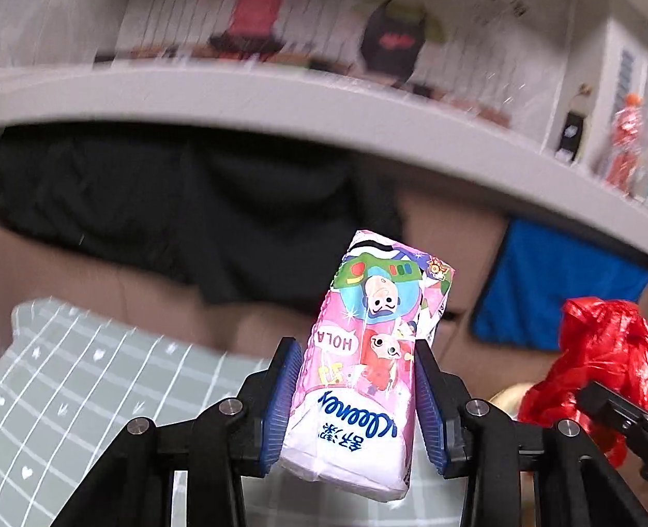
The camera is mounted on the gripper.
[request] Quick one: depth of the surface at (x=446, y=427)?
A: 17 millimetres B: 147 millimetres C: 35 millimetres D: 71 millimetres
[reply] D
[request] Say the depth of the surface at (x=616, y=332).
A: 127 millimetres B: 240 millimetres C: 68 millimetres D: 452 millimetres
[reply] A
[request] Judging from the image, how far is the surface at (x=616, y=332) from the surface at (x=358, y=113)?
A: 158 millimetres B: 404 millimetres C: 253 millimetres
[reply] C
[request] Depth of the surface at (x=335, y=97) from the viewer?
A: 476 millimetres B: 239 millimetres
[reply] B
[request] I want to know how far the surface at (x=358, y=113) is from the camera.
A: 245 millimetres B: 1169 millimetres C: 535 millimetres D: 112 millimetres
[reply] A
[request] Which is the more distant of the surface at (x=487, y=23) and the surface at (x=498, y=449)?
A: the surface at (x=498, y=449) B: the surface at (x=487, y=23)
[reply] B
